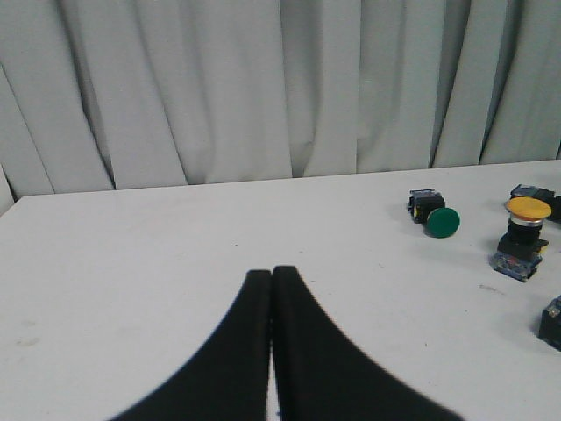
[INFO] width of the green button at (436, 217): 3.8cm
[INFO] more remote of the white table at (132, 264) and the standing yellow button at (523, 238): The white table
